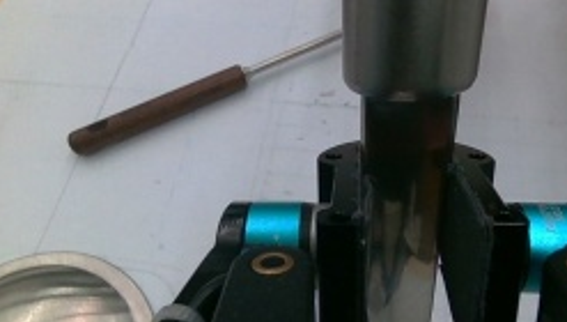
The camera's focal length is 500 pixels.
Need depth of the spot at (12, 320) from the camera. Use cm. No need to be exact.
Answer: 30
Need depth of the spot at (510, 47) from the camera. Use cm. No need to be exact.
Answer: 37
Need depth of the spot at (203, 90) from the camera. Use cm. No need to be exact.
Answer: 36
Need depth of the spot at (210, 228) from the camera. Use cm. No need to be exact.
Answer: 32
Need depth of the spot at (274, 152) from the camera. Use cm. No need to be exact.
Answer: 35
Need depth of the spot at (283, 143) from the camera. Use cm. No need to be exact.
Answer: 35
